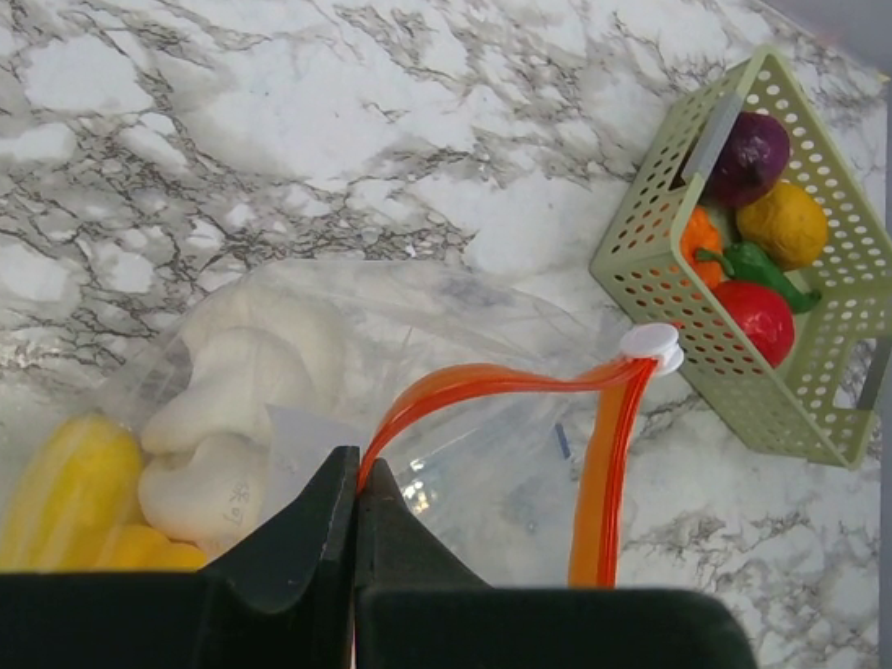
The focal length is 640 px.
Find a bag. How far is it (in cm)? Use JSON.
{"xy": [308, 358], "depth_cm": 28.4}
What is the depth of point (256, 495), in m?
0.254
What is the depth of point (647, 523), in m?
0.521
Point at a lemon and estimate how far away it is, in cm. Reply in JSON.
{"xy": [787, 220], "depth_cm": 52.8}
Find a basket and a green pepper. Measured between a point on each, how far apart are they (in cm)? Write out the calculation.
Basket: at (790, 409), depth ≈ 49.2 cm
Green pepper: at (746, 262), depth ≈ 54.8 cm
Difference in the image plane ≈ 12.5 cm
Depth difference = 54.8 − 49.2 = 5.6 cm
Distance = √(difference in the image plane² + depth difference²) = √(12.5² + 5.6²) = 13.7 cm
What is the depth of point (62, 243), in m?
0.311
